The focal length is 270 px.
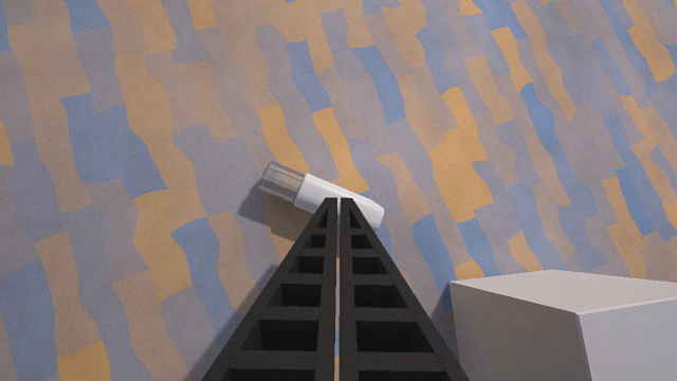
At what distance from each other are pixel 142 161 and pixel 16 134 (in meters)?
0.043

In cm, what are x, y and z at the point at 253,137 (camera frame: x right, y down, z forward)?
(-3.7, -2.3, 11.8)

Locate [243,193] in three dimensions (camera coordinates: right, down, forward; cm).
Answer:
(-3.9, 0.1, 11.3)

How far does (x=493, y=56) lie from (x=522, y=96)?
1.07 inches

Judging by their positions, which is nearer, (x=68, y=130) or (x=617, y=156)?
(x=68, y=130)

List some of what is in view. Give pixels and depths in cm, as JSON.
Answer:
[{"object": "plug", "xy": [313, 192], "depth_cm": 10.5}, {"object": "cube", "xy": [565, 327], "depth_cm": 7.2}]

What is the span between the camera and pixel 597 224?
0.475 ft

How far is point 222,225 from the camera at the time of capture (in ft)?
0.360

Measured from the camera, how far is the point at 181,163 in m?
0.111

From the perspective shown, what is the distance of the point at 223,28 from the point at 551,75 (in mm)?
178

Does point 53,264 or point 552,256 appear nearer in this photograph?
point 53,264

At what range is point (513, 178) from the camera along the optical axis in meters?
0.140

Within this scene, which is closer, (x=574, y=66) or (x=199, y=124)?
(x=199, y=124)

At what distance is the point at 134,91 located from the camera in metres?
0.112

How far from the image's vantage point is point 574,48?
165 millimetres

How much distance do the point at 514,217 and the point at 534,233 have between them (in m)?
0.013

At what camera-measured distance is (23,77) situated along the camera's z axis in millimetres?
106

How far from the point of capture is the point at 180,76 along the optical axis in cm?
11.7
